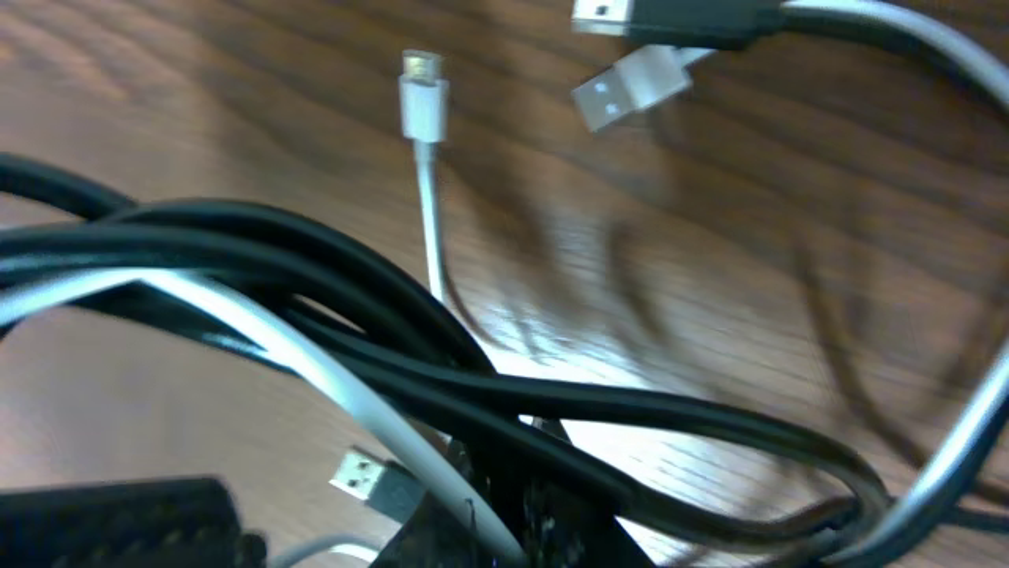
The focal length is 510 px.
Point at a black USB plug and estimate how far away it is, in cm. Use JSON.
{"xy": [719, 24], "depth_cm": 11.5}
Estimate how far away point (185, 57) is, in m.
0.173
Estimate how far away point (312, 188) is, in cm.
16.4
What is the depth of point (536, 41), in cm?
13.4
